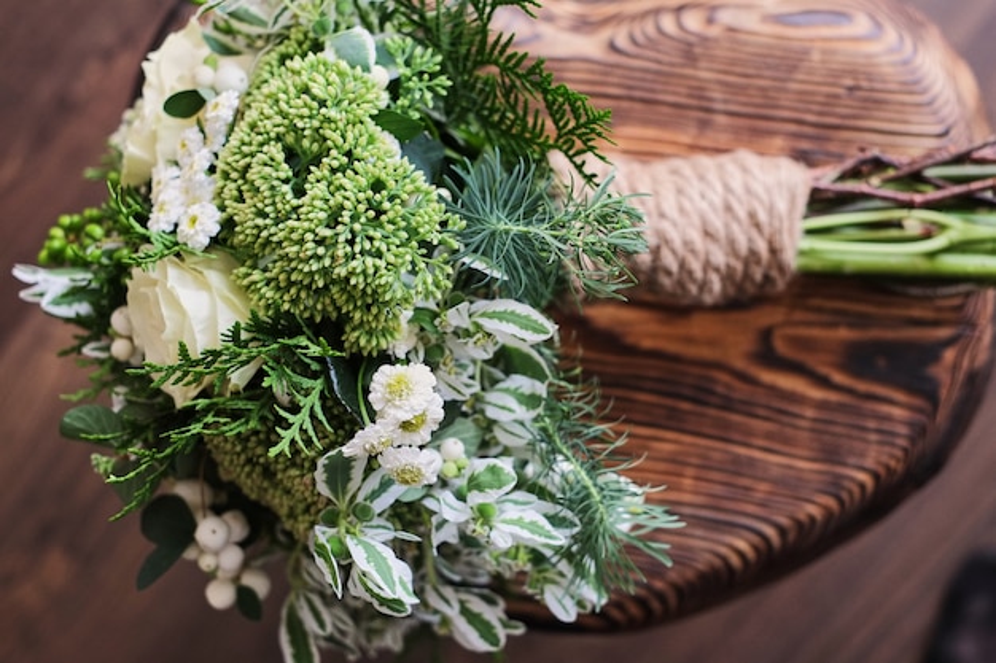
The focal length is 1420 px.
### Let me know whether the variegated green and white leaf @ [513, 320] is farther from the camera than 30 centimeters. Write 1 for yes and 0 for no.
1

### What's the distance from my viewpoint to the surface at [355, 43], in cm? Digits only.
46.6

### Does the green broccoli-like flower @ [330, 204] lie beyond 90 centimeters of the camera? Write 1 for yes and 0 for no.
0

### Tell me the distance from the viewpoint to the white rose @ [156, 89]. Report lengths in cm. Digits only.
49.1

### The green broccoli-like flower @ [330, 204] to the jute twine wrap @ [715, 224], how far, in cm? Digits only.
18.1

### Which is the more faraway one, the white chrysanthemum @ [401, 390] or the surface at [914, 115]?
surface at [914, 115]

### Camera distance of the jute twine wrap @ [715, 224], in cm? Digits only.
55.7

